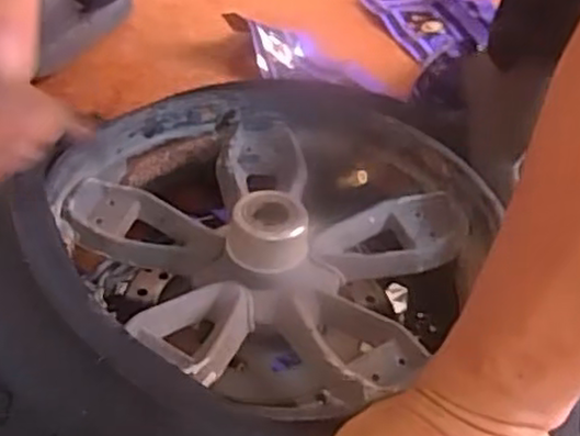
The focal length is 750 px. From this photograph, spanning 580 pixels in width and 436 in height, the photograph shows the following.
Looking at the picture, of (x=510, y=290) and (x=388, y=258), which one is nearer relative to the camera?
(x=510, y=290)

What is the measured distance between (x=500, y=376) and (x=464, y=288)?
0.597 ft

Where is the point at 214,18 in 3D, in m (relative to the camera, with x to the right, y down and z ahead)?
(-0.079, -0.199, 0.791)

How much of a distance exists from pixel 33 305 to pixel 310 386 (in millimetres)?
182

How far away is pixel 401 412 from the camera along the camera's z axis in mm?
308

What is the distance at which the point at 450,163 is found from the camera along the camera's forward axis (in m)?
0.48

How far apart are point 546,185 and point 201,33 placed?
567 millimetres

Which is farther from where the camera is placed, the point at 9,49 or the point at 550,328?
the point at 550,328

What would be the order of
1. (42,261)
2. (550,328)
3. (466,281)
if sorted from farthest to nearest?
(466,281) > (42,261) > (550,328)

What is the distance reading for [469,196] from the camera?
46.8 cm

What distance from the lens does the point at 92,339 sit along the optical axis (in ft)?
1.08

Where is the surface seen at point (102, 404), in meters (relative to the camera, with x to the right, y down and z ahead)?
(-0.080, 0.079, 0.308)

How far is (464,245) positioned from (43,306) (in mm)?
248

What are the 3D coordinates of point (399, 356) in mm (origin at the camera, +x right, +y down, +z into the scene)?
(56, 72, 392)

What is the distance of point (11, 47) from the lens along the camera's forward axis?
0.23 metres

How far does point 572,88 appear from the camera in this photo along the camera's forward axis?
22.8 cm

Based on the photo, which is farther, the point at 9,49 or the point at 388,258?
the point at 388,258

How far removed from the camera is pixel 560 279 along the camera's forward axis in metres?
0.24

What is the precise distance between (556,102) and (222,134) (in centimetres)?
30.9

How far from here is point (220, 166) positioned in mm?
506

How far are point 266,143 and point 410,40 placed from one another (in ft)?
1.01

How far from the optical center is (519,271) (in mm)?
258

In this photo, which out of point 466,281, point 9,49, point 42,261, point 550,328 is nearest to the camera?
point 9,49
